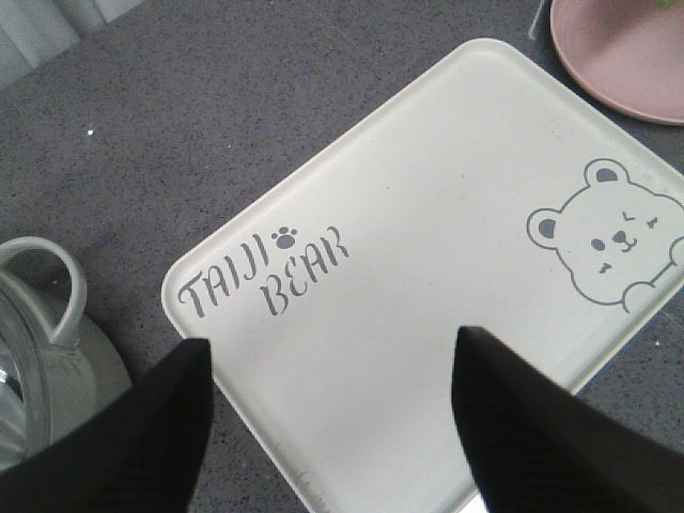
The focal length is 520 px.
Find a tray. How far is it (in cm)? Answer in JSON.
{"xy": [485, 202], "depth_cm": 43.2}
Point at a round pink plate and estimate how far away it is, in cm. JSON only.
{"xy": [621, 47], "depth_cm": 48.0}
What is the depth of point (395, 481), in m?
0.36
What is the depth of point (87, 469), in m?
0.07
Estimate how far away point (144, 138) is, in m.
0.48
